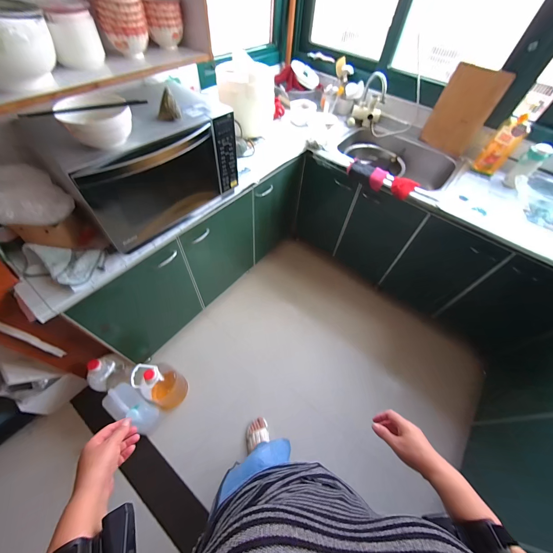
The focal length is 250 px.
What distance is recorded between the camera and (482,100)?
3.620ft

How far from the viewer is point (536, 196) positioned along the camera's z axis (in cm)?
102.0

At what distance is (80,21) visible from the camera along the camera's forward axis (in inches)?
23.46

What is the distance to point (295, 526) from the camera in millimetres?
215

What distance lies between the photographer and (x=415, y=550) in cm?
20.7

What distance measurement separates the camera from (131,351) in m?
1.24

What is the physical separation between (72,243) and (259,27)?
1.53m

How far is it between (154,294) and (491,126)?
1853 millimetres

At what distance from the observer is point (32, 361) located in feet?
3.35

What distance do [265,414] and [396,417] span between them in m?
0.91

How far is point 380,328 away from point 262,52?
6.072 ft

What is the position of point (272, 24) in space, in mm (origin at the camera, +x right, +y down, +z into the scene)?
(-23, -1403, 1374)

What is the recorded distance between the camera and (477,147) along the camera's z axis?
1.21 m

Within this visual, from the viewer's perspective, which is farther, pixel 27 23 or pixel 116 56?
pixel 116 56

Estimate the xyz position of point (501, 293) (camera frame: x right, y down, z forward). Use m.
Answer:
(0.993, 0.075, 1.090)

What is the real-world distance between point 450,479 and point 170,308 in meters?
1.36

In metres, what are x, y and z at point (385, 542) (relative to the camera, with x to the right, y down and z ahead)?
(0.094, 0.231, 0.214)

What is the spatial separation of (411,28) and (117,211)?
1529 mm

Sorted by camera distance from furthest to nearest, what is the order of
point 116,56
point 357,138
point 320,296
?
point 320,296, point 357,138, point 116,56

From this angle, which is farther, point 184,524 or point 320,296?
point 320,296

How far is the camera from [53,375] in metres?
1.11

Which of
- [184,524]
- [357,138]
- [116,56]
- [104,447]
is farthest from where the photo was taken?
[357,138]

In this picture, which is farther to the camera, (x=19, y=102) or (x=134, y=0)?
(x=134, y=0)
